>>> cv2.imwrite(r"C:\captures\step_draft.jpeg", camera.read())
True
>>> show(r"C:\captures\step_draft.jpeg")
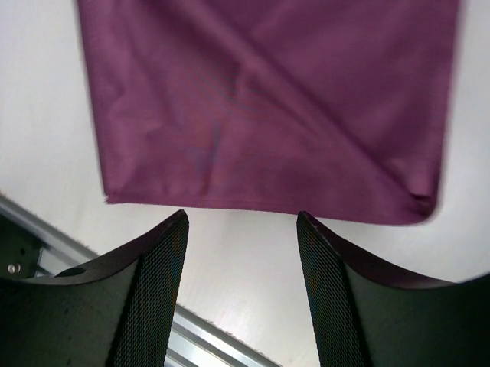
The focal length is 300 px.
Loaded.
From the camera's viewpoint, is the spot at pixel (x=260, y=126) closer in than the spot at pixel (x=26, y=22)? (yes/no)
Yes.
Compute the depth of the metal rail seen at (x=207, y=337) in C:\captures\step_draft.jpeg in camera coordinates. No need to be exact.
The metal rail seen at (x=207, y=337) in C:\captures\step_draft.jpeg sits about 10in away.
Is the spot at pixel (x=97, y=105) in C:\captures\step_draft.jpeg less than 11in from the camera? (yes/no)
Yes.
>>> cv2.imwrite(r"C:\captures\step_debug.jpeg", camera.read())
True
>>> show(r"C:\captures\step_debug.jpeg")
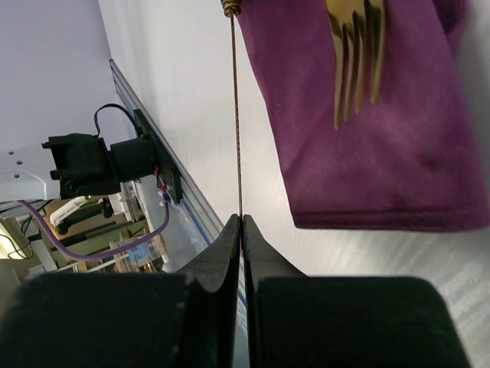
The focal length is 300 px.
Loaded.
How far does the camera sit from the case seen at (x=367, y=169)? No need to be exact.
Estimated at 4in.
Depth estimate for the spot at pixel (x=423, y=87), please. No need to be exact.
3in.
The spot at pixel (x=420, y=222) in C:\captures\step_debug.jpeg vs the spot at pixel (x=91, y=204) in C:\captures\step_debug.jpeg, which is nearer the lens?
The spot at pixel (x=420, y=222) in C:\captures\step_debug.jpeg is closer.
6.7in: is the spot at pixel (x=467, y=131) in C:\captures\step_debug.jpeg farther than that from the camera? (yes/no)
No.
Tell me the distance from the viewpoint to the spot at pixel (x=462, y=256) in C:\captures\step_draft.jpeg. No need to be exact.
I'd estimate 7in.
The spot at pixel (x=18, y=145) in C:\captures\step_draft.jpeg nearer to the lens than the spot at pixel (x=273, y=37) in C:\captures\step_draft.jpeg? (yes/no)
No.
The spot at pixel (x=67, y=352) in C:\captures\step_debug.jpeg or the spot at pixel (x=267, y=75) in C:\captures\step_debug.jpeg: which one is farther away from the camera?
I think the spot at pixel (x=267, y=75) in C:\captures\step_debug.jpeg.
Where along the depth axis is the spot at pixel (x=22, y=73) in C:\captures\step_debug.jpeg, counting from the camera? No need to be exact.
23in from the camera.
